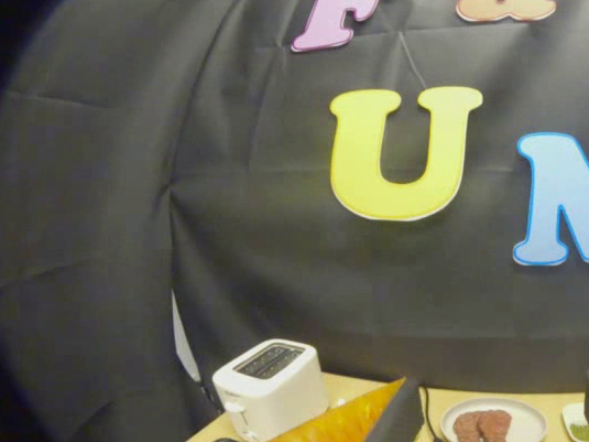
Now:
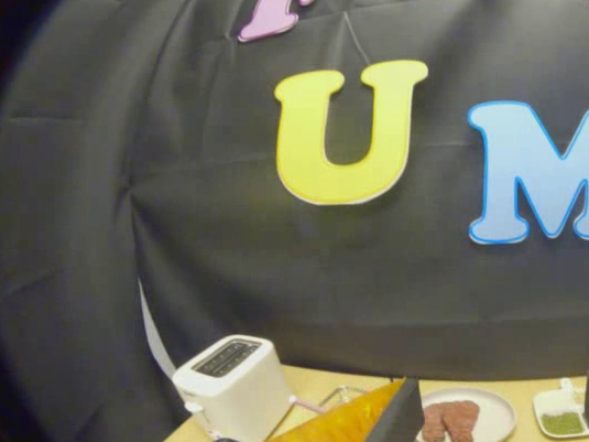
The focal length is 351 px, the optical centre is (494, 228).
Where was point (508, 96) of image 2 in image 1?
[555, 127]
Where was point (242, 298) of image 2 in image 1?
[282, 303]
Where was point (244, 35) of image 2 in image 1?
[298, 46]
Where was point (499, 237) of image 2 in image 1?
[540, 259]
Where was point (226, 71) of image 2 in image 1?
[278, 79]
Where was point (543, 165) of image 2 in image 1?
[584, 195]
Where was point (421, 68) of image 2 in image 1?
[476, 96]
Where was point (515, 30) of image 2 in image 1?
[562, 63]
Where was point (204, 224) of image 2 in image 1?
[247, 229]
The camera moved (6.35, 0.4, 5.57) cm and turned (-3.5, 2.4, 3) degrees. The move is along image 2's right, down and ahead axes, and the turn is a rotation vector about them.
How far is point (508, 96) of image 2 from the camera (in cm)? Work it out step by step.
In image 1: (555, 127)
Lens distortion: too large to triangulate
Depth ~ 69.7 cm
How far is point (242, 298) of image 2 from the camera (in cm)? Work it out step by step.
In image 1: (282, 303)
Lens distortion: too large to triangulate
Depth ~ 70.8 cm
